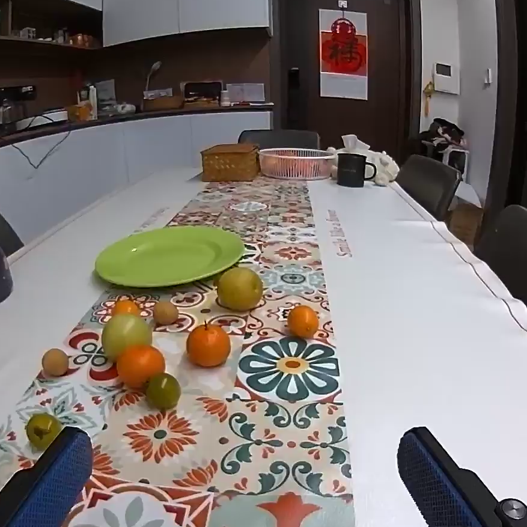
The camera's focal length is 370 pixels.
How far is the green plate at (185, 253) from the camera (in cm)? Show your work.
True size ≈ 21.9 cm
Opposite edges: (95, 270), (242, 242)
Size in the image = √((242 - 95)² + (270 - 242)²) = 150 px
Distance from the camera = focal length × true size / size in the image = 370 × 21.9 / 150 = 54.0 cm
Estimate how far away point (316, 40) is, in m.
1.938
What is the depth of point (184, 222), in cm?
72.0
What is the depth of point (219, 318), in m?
0.407
